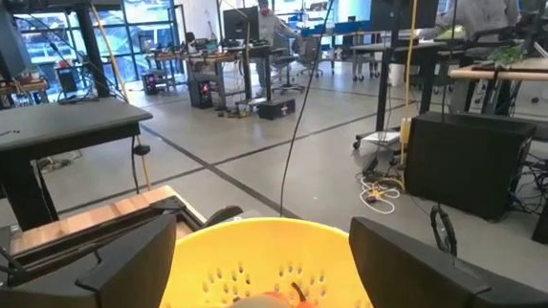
- What's the forward offset of the bowl @ (261,253) from the fingertips along the tool axis?
[a] 89 mm [b] 62 mm
- [a] 89 mm
- For the gripper to line up with the bowl @ (261,253), what vertical move in the gripper's frame is needed?
[a] 74 mm down [b] 74 mm up
- [a] 74 mm down
